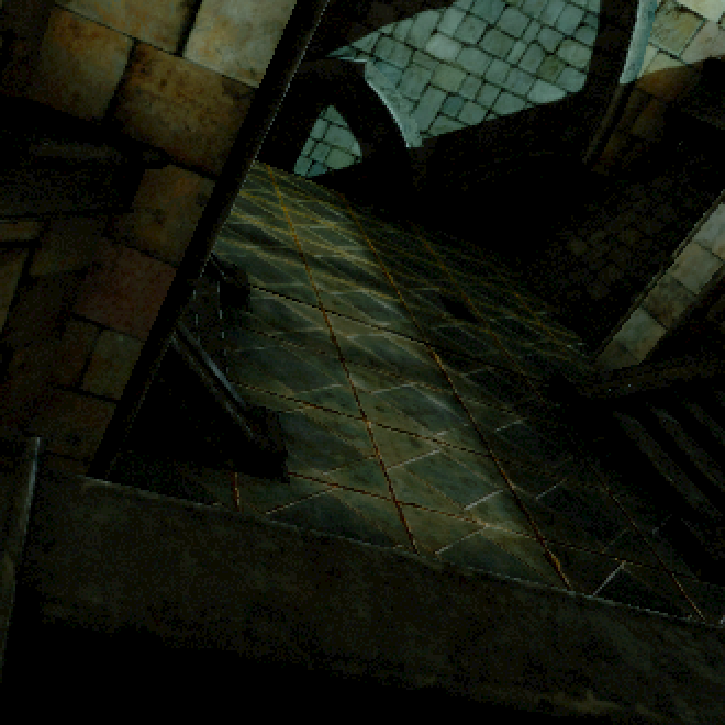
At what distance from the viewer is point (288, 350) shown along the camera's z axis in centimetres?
683

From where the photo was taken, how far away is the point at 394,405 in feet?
23.1

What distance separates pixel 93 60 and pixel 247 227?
21.2 feet

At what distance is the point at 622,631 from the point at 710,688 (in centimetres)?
48

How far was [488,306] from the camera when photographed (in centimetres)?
1093

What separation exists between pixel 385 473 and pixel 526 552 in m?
1.26

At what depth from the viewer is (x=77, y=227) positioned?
8.82 feet

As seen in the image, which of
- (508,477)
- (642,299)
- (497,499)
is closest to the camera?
(497,499)

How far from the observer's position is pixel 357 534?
5231mm

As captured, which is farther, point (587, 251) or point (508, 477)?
point (587, 251)

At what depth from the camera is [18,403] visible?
314 cm

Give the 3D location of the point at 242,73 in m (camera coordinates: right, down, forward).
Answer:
(-0.47, -1.13, 2.61)

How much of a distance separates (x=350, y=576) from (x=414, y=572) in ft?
1.33

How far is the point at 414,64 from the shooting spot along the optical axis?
11341mm

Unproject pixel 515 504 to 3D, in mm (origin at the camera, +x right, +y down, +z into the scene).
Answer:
(1250, 1199, 6717)

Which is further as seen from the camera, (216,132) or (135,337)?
(135,337)

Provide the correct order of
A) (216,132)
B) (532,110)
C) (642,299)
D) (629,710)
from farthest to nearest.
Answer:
(532,110), (642,299), (629,710), (216,132)

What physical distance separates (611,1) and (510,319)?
5530 mm

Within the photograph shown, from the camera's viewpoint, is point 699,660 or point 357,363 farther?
point 357,363

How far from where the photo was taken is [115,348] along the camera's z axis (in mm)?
3204

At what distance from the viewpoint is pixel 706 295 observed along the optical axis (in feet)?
32.0

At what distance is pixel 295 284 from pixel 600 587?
4154 mm

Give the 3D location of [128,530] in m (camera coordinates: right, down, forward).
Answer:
(-0.99, 0.70, 2.91)
